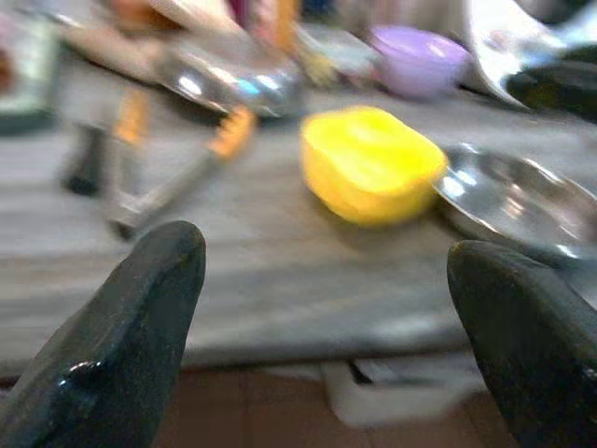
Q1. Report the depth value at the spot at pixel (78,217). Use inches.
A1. That's 9.8 inches.

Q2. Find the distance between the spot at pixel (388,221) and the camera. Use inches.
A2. Close to 10.8 inches.

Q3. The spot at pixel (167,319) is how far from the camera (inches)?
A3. That's 2.9 inches.

